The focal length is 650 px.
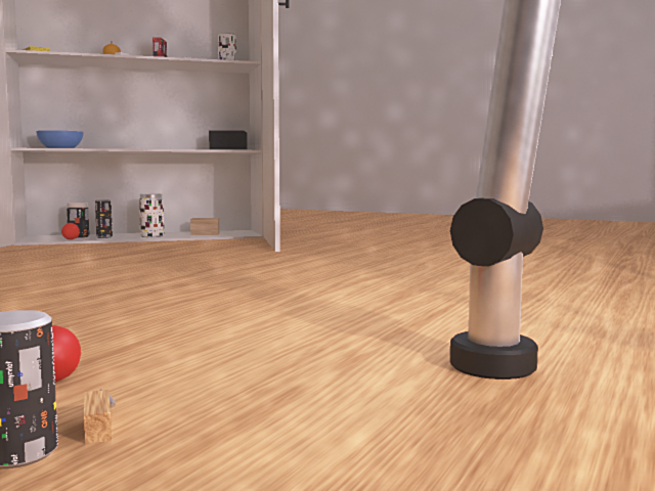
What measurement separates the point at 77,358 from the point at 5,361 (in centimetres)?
23.4

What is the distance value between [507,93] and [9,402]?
23.41 inches

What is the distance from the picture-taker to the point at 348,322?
105.3cm

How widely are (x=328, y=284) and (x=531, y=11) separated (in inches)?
31.12

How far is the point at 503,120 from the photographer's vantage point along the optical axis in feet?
2.457

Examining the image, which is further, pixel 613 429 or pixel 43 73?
pixel 43 73

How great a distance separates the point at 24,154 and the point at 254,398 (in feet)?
6.345

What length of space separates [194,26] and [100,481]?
85.03 inches

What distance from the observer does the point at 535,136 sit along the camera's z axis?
0.755 m

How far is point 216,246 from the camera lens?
2089 mm

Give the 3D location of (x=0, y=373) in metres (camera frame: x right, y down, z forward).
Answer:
(-0.265, 0.104, 0.526)

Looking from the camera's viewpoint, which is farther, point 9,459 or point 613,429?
point 613,429

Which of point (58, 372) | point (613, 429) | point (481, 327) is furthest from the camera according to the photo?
point (481, 327)

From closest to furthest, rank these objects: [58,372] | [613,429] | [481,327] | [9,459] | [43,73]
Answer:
[9,459], [613,429], [58,372], [481,327], [43,73]

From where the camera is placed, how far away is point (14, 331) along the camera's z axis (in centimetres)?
52.7

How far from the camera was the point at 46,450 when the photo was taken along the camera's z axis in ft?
1.822

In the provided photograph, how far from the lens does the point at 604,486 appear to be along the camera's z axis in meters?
0.511

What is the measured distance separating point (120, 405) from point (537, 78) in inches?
22.96

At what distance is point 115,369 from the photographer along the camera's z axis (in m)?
0.806

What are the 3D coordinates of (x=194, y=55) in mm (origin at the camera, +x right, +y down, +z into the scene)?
(-494, -708, 2418)

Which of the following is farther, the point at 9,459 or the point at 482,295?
the point at 482,295

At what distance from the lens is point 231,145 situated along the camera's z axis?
7.586 ft

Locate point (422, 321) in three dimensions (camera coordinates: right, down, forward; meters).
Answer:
(0.155, 0.125, 1.060)
